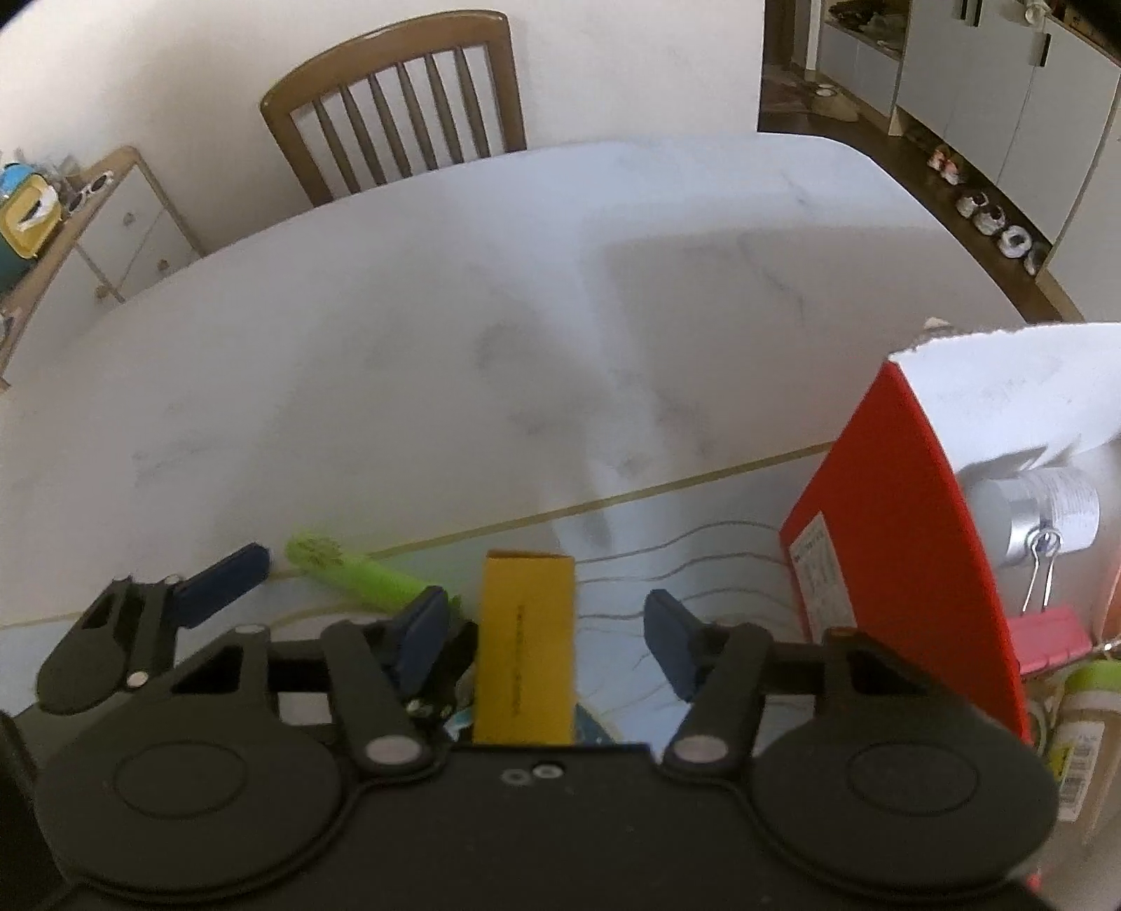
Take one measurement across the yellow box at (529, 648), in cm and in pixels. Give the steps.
True size ≈ 3.0 cm
Endpoints: (478, 647), (573, 649)
Apparent size = sqrt((573 - 478)^2 + (649 - 647)^2) = 95 px
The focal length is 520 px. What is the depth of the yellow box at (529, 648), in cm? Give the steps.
Depth = focal length * true size / apparent size = 520 * 3.0 / 95 = 16.4 cm
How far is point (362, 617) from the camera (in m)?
0.201
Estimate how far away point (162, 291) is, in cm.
34.9
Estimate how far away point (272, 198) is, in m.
0.866
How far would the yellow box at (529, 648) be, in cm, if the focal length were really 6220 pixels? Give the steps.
Depth = focal length * true size / apparent size = 6220 * 3.0 / 95 = 196.4 cm
